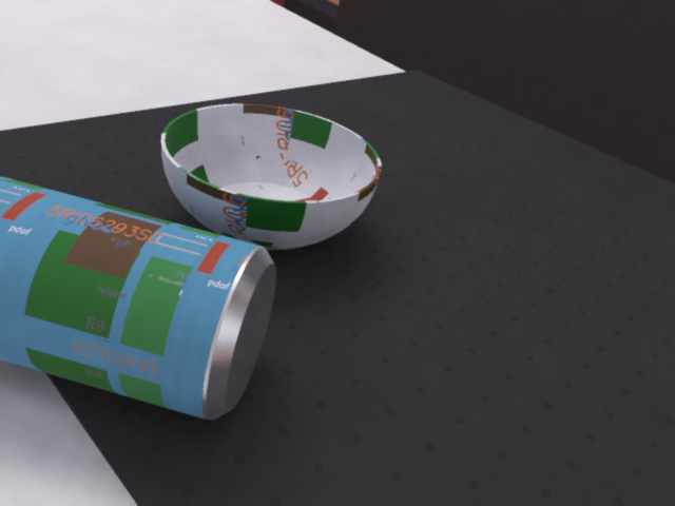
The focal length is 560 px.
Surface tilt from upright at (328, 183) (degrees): 42
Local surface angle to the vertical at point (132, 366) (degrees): 8
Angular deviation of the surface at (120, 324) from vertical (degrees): 30
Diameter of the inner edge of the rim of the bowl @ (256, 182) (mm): 93
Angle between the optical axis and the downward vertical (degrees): 56
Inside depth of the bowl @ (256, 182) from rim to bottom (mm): 34
